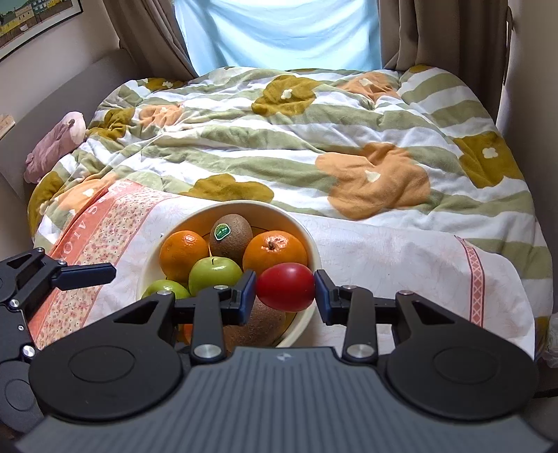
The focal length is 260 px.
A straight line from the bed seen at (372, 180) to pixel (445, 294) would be 39.4 cm long.
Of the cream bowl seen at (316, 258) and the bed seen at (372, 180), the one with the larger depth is the bed.
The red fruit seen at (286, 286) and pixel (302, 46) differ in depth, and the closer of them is the red fruit seen at (286, 286).
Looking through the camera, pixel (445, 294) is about 22.0 cm away.
